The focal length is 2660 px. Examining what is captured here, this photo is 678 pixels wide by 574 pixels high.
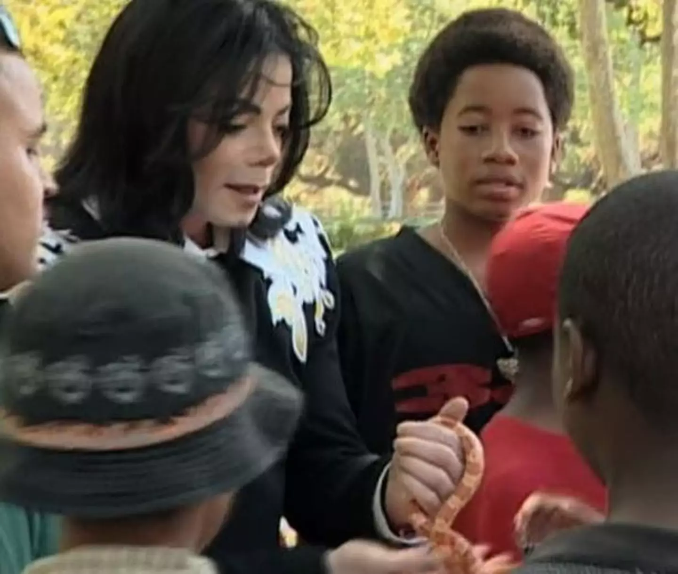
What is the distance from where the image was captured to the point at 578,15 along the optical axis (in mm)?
13756

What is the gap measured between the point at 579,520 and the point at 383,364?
1.32 metres

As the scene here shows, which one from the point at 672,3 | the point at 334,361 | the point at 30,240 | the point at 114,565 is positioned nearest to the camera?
the point at 114,565

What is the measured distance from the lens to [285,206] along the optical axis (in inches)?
161

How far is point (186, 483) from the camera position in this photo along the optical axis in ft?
7.44

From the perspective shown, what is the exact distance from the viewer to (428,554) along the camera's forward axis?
3.18 meters

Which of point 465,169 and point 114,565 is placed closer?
point 114,565

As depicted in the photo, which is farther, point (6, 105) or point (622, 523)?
point (6, 105)

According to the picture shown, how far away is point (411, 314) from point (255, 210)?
0.78 meters

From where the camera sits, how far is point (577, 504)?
317 cm

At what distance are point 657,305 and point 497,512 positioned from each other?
0.82 metres

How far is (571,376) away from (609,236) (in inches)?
6.0

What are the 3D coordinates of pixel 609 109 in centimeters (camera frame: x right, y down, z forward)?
(126, -83, 1245)

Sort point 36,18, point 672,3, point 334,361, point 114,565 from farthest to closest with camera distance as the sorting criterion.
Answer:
point 36,18, point 672,3, point 334,361, point 114,565

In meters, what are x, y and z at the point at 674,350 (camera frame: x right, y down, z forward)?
(0.33, 0.06, 2.61)

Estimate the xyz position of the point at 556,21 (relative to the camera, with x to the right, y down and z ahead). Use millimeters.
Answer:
(1246, -1515, 15220)

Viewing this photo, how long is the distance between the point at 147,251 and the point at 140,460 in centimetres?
22

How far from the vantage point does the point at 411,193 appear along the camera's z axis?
26659 millimetres

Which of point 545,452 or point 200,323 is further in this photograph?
point 545,452

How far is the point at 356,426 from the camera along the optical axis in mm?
4266

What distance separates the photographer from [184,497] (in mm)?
2264

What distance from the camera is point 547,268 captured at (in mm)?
3613

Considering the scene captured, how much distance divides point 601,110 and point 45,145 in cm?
898
